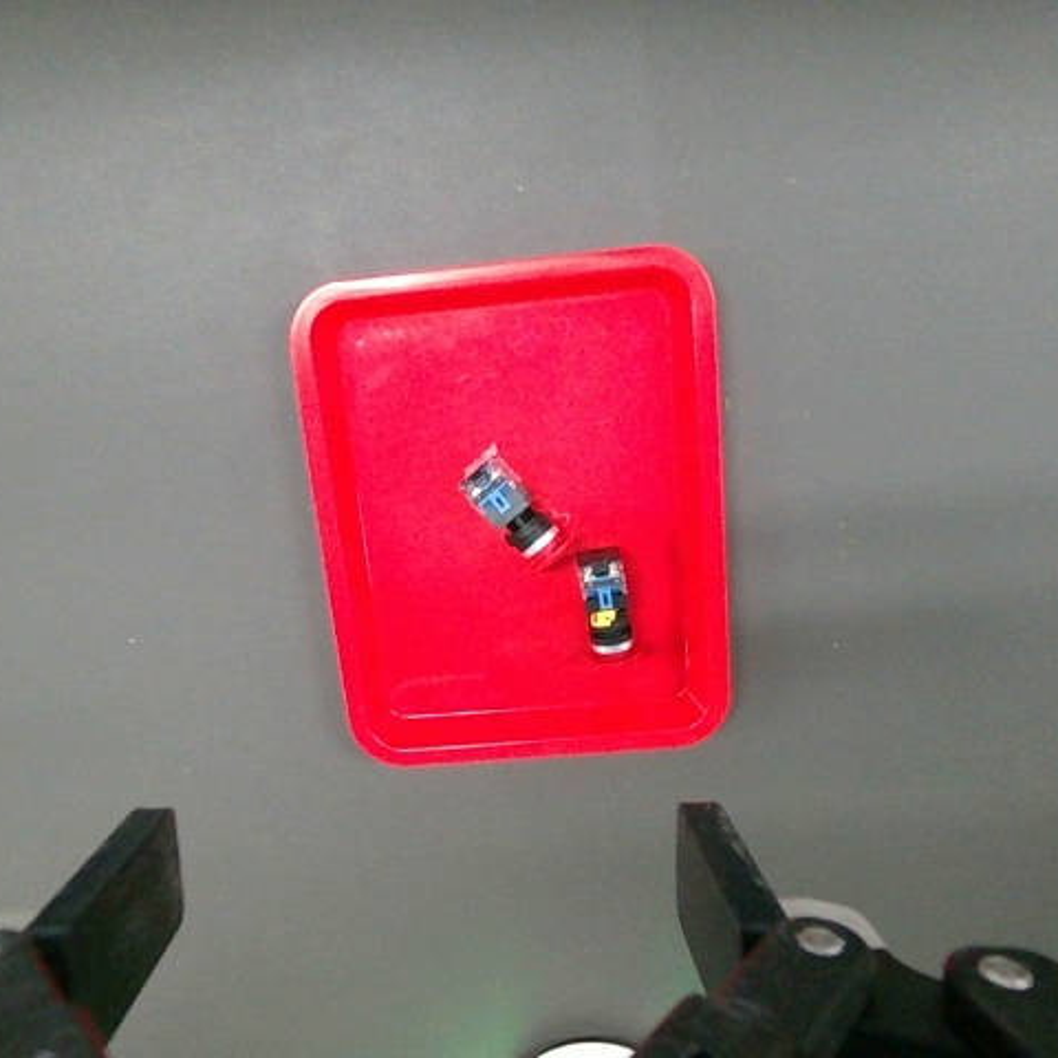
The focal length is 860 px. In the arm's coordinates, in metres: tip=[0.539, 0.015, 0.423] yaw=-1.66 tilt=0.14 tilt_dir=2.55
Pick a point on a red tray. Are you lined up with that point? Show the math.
Red tray: at (435, 441)
Going straight down, the gripper lands at: (511, 505)
Offset right in the image ≈ -0.052 m
Offset up in the image ≈ 0.039 m
Image right, in the arm's axes = (cos(yaw), sin(yaw)) = (cos(-1.66), sin(-1.66)) = (-0.089, -0.996)
Image up, in the arm's axes = (-sin(yaw), cos(yaw)) = (0.996, -0.089)
Move = offset right · image right + offset up · image up = -0.052 · (-0.089, -0.996) + 0.039 · (0.996, -0.089) = (0.043, 0.048) m
Goal = tip + move = (0.539, 0.015) + (0.043, 0.048) = (0.582, 0.063) m
Length of the move = √(0.043² + 0.048²) = 0.064 m
Lined up (within 0.02 m)? 0.064 ≥ 0.02, so no
